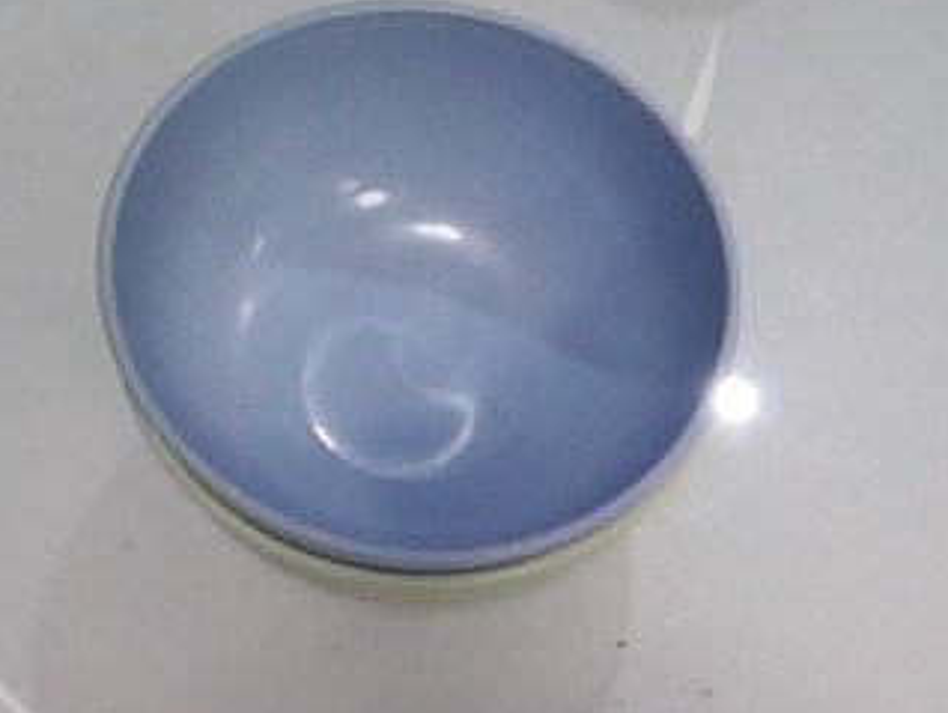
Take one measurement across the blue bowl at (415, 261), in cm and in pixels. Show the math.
Actual size: about 13.4 cm
Edges: (102, 287), (731, 287)
Size in the image = 731 - 102 = 629 px
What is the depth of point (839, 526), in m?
0.37
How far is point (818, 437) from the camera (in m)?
0.38
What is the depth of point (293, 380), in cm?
35.9
